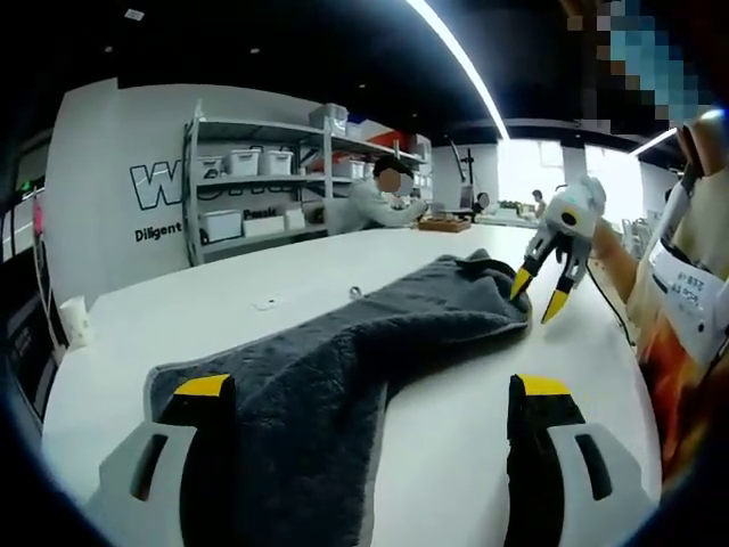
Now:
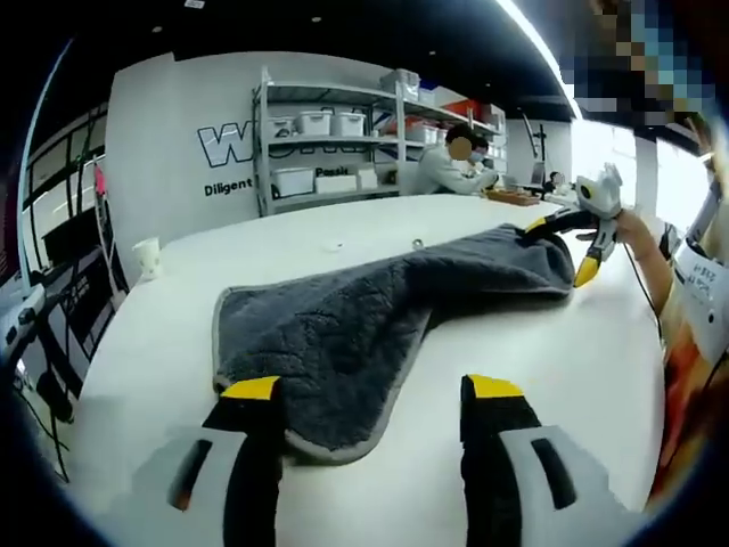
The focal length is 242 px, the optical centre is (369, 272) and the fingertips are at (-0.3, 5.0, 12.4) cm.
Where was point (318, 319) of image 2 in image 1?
[261, 424]
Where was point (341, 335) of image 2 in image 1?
[291, 438]
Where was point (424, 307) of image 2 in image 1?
[381, 381]
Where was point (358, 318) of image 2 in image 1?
[307, 413]
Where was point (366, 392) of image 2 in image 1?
[339, 494]
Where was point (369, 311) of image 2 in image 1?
[320, 402]
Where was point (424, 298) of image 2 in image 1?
[379, 368]
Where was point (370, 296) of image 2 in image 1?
[318, 384]
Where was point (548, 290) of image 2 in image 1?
[509, 327]
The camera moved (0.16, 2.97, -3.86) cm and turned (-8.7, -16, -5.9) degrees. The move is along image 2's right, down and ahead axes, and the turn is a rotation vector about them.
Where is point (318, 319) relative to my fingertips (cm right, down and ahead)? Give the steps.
Same point in image 1: (261, 424)
Lens distortion: too large to triangulate
Estimated depth ~ 17.7 cm
Right of the camera = (x - centre x) * depth / focal length = (318 - 369) * 17.7 / 242 = -3.7 cm
Down from the camera = (y - centre y) * depth / focal length = (319 - 272) * 17.7 / 242 = 3.4 cm
Offset = (right, down, depth) - fingertips = (-3.7, 3.4, 17.7) - (-0.3, 5.0, 12.4) = (-3.4, -1.6, 5.3) cm
Between the fingers? no
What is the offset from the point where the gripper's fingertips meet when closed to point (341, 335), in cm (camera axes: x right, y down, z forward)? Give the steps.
Same point in image 1: (291, 438)
Lens distortion: too large to triangulate
Estimated depth ~ 17.9 cm
Right of the camera = (x - centre x) * depth / focal length = (341 - 369) * 17.9 / 242 = -2.1 cm
Down from the camera = (y - centre y) * depth / focal length = (335 - 272) * 17.9 / 242 = 4.7 cm
Offset = (right, down, depth) - fingertips = (-2.1, 4.7, 17.9) - (-0.3, 5.0, 12.4) = (-1.8, -0.3, 5.5) cm
Between the fingers? no
